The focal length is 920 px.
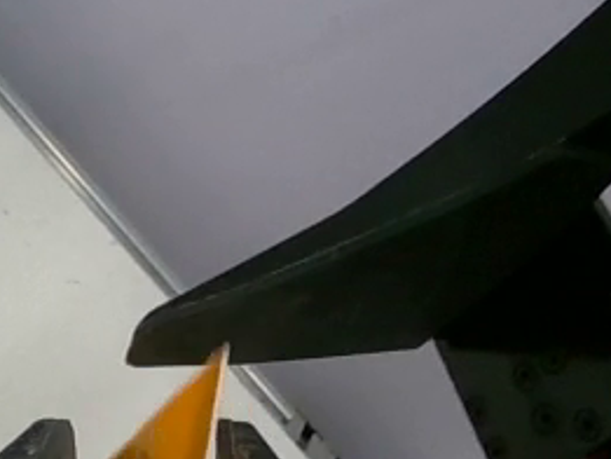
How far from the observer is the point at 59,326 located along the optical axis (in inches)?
16.41

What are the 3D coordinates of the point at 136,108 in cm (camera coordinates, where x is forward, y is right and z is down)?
(53.5, -9.8, -6.9)

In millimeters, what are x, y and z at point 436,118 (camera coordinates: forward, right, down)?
(499, 66, -56)

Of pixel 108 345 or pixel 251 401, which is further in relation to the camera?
pixel 251 401

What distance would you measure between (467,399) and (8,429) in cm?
22.4

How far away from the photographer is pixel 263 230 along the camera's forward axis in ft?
1.788

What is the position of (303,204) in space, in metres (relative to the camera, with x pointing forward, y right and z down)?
(0.534, -0.002, -0.013)

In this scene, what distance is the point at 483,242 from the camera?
178 millimetres

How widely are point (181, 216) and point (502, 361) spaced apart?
37.7cm

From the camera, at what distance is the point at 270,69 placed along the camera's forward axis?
50.9 cm

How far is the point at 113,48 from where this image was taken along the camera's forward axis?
0.524 metres

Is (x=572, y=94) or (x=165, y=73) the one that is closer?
(x=572, y=94)

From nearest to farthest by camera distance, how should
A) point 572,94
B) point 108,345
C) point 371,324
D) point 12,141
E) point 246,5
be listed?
point 572,94, point 371,324, point 108,345, point 12,141, point 246,5

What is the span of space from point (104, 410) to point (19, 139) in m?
0.155

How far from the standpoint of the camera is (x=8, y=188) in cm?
44.2

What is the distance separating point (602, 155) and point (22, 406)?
0.280 m

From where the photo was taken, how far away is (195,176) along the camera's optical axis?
543mm

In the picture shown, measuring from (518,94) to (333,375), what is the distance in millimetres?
411

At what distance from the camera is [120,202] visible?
0.561 meters

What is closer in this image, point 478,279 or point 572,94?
point 572,94

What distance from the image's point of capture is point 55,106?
546 mm

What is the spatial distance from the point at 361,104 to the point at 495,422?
32.5cm

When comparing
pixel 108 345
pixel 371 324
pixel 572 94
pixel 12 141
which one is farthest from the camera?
pixel 12 141
